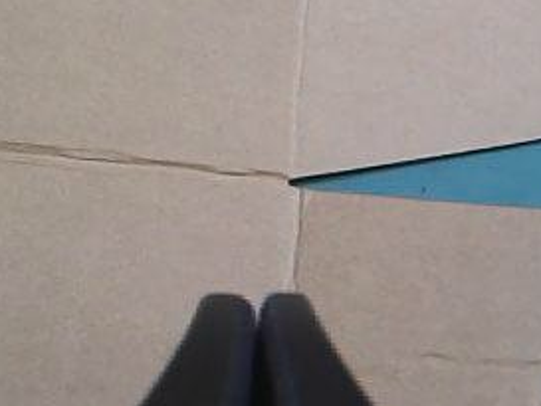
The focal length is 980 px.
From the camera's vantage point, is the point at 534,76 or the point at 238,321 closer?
the point at 238,321

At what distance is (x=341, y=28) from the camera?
0.879 ft

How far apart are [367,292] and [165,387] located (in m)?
0.149

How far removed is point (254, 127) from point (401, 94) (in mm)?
41

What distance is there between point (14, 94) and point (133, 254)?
0.055m

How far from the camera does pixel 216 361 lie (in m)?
0.101

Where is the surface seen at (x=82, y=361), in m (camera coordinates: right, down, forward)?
(-0.044, 0.037, 0.232)

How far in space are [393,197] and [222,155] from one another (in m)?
0.045

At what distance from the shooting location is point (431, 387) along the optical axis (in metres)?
0.234

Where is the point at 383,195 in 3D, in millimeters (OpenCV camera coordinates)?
(29, -2, 251)

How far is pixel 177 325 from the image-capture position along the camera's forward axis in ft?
0.775

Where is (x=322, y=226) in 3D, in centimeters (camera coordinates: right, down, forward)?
(1.3, 0.6, 24.7)

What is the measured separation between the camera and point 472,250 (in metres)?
0.246

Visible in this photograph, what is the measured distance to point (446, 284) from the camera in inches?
9.56

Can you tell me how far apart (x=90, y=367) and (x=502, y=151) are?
11.7 centimetres

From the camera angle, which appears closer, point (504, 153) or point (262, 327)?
point (262, 327)

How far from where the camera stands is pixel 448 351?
0.237 m

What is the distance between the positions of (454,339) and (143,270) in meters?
0.076

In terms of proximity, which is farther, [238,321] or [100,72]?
[100,72]

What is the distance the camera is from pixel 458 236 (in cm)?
24.8

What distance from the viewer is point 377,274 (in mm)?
243
